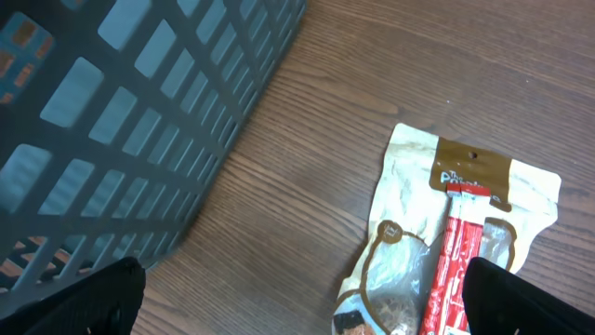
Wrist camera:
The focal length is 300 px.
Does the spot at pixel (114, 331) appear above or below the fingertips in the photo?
below

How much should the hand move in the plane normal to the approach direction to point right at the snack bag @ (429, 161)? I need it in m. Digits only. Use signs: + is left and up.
[-0.126, -0.049]

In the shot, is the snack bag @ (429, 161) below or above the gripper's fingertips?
above

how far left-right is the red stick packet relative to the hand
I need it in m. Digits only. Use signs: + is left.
-0.114

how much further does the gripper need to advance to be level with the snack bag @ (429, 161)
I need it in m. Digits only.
0.194

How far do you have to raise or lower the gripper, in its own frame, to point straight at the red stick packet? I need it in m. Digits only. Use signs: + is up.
-0.135

